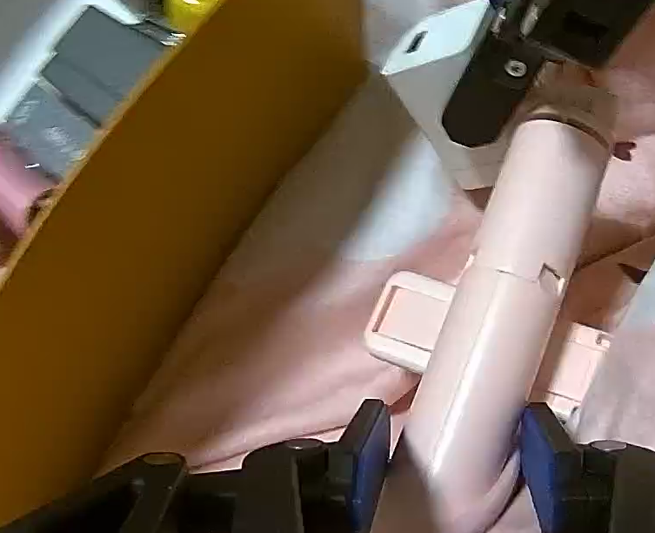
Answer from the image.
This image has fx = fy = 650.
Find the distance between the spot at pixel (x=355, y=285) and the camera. 24.0 cm
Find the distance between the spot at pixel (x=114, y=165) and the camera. 17.9 cm
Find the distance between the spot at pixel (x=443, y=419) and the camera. 14.1 cm
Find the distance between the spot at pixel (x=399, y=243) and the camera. 24.2 cm
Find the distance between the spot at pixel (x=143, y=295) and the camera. 22.6 cm
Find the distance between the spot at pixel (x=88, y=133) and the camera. 21.9 cm
